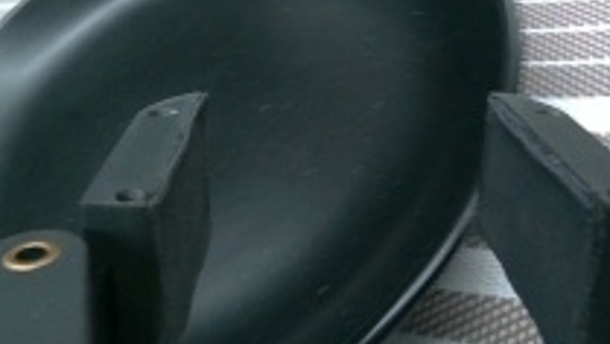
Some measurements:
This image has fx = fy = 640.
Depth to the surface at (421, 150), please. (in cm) Somewhere near 15.9 cm.
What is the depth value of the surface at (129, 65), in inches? The depth is 9.1 in.
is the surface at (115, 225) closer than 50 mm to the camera no
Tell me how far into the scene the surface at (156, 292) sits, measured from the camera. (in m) Maybe 0.070 m.
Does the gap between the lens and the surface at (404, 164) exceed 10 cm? yes
